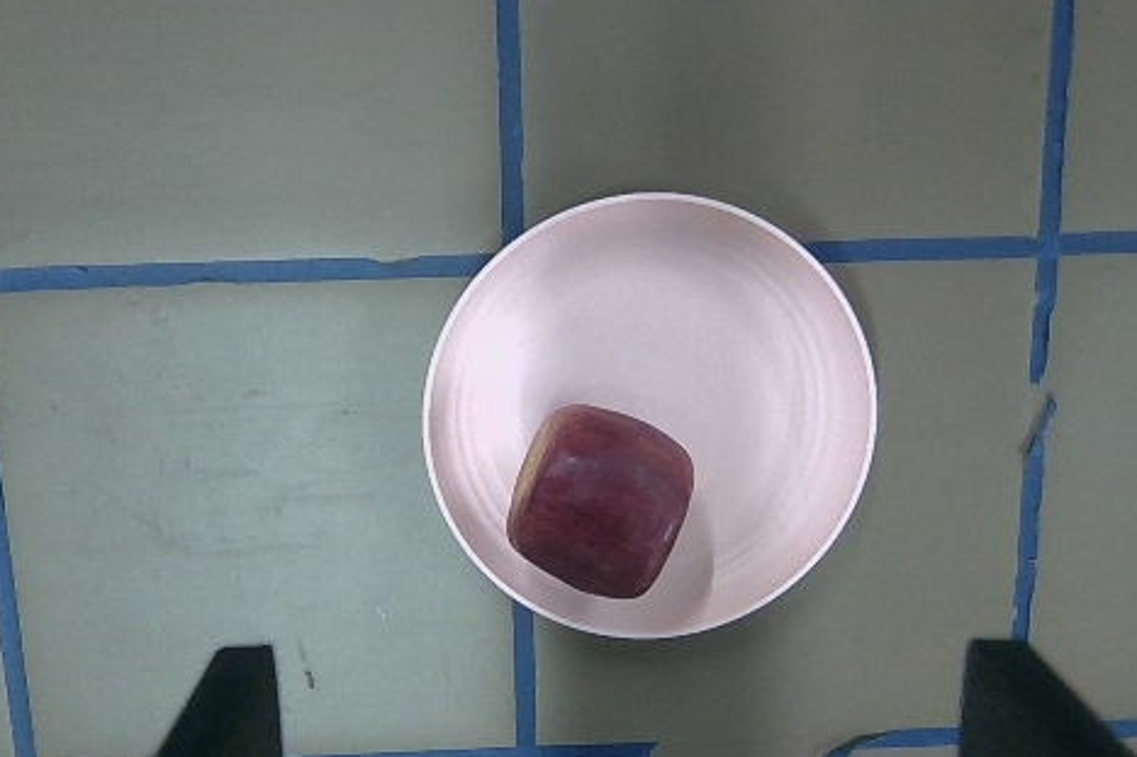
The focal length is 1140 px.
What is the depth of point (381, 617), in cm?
53.4
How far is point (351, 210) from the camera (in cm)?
49.6
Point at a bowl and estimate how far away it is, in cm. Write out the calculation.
Location: (665, 307)
Opposite edges: (424, 415), (875, 415)
Span in the image = 875 - 424 = 451 px
Real span ≈ 19.6 cm
Depth = focal length · real span / span in the image = 1140 · 19.6 / 451 = 49.5 cm
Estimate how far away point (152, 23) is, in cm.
47.8
